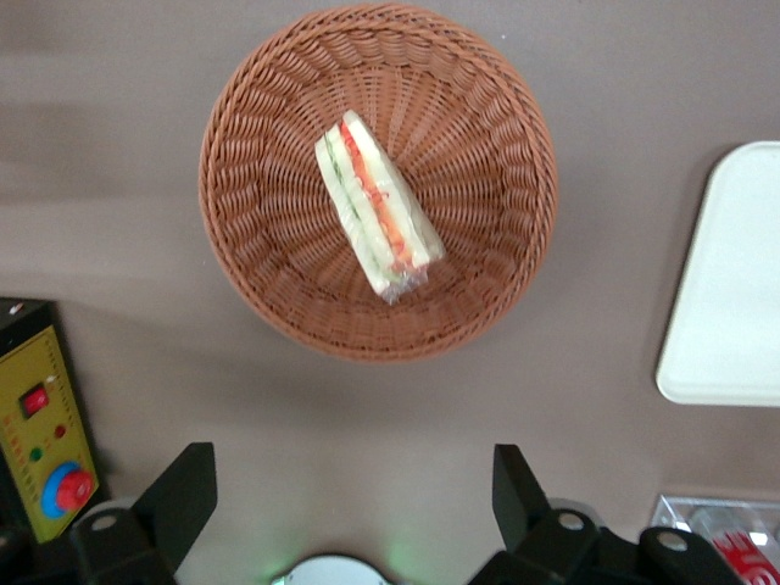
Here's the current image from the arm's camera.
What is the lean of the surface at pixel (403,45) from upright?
25°.

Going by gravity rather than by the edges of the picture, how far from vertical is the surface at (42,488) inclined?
4°.

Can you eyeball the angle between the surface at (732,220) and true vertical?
89°.

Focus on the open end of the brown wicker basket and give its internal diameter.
27.2 cm.

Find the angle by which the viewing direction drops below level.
66°.

